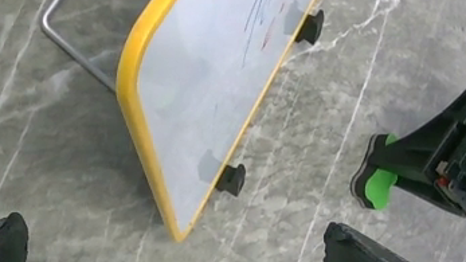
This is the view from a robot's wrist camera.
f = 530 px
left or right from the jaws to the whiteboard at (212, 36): right
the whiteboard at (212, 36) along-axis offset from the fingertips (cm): 10.4
